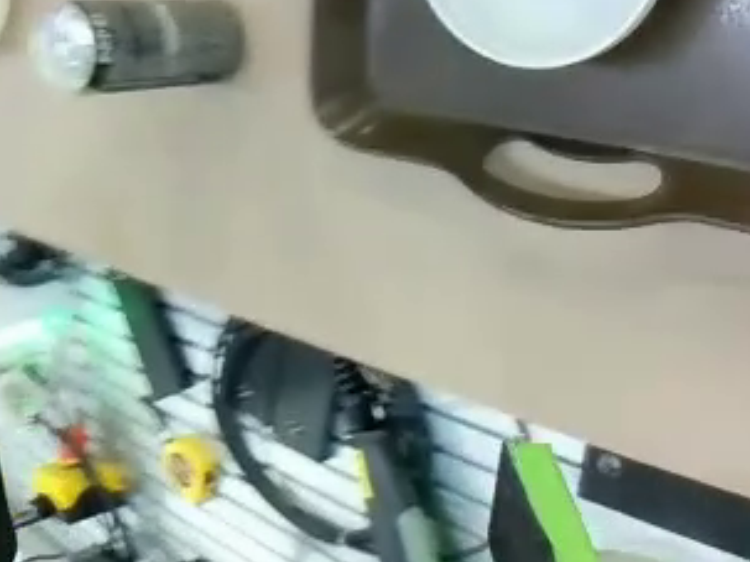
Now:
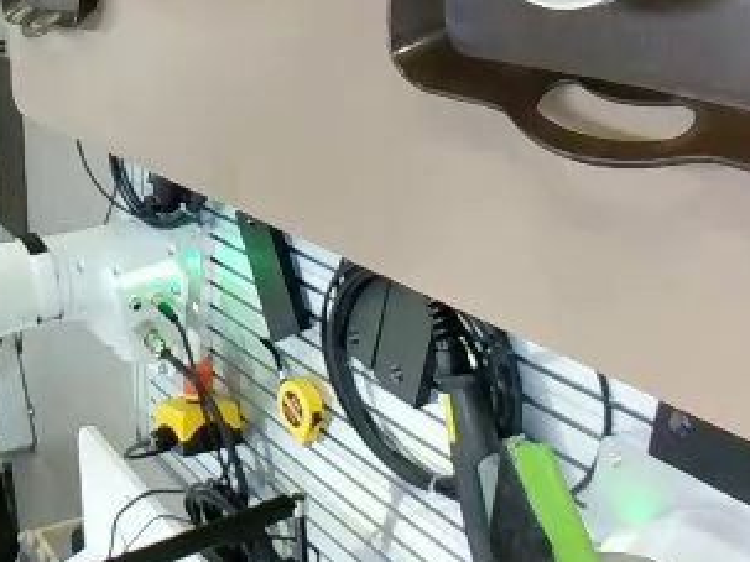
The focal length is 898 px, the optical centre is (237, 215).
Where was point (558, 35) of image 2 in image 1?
[504, 89]
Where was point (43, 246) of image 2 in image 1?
out of view
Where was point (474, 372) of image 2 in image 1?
[383, 425]
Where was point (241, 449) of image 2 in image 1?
[124, 512]
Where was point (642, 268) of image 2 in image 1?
[603, 326]
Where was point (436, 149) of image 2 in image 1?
[362, 209]
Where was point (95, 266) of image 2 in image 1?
out of view
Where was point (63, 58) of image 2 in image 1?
out of view
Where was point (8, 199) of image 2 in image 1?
out of view
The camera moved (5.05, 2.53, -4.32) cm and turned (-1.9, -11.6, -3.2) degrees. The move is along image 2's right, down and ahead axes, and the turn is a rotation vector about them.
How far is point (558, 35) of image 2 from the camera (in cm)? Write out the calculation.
Same point in image 1: (504, 89)
Lens distortion: too large to triangulate
Estimated depth ≈ 41.3 cm
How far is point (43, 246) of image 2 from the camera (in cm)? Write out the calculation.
Same point in image 1: out of view, so can't triangulate
Estimated depth ≈ 107.3 cm
